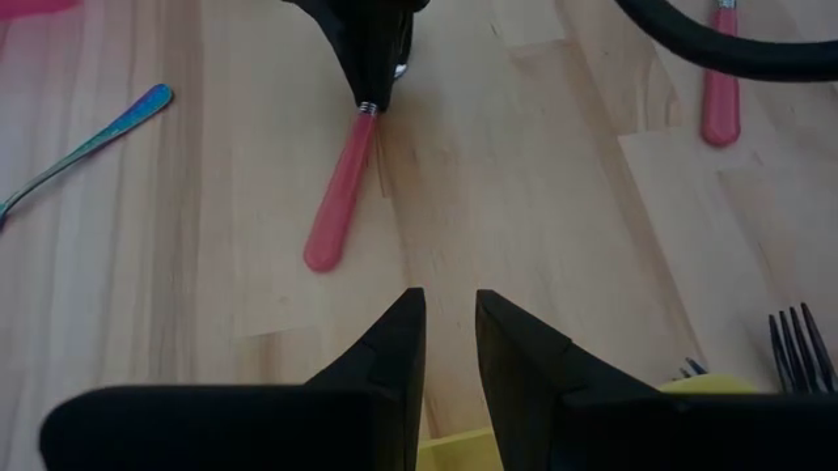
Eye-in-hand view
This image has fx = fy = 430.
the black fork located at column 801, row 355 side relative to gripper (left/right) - right
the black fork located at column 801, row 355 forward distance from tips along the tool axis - 3 inches
